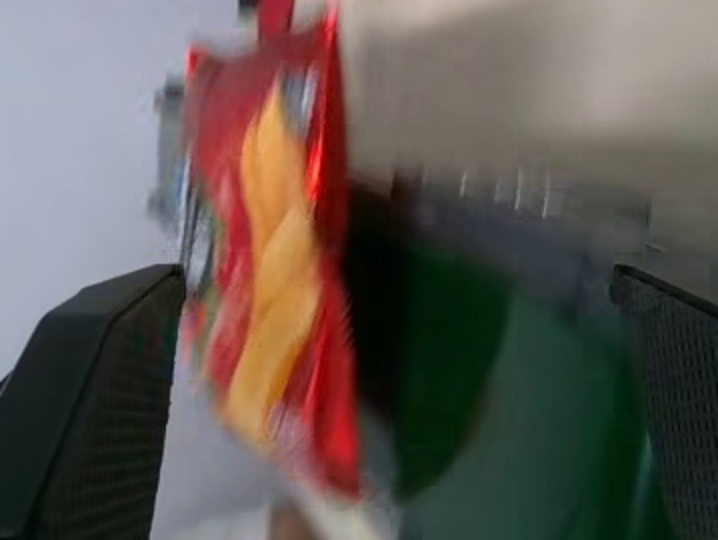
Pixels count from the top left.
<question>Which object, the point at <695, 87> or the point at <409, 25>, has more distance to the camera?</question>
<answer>The point at <409, 25></answer>
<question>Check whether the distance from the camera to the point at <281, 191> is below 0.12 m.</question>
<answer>Nope</answer>
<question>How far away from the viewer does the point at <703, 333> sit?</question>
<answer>Roughly 0.083 m</answer>
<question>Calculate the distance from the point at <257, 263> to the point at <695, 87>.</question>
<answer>Roughly 0.134 m</answer>
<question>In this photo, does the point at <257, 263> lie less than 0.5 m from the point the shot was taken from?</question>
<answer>Yep</answer>
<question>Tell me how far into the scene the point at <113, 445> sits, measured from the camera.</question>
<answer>Roughly 0.074 m</answer>
